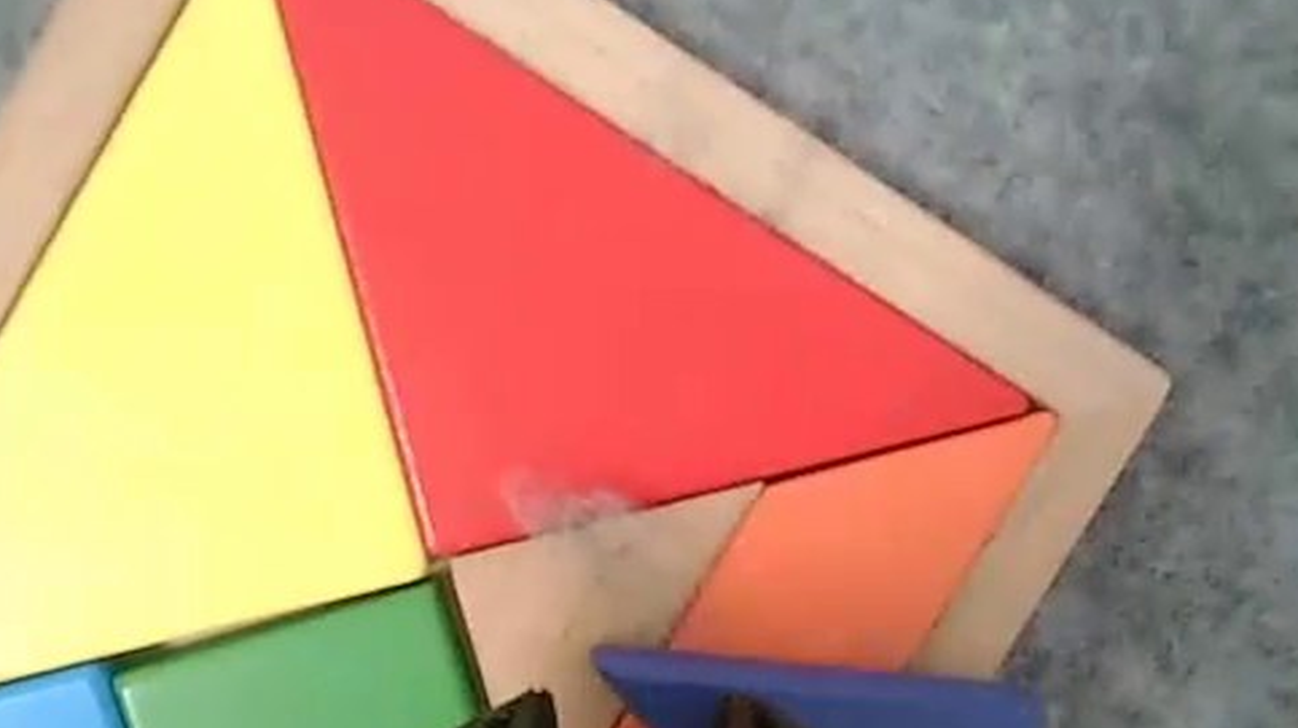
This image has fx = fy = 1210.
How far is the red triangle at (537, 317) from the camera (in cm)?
12.9
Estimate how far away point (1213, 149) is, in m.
0.14
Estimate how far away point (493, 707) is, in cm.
13.4
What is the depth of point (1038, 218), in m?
0.14
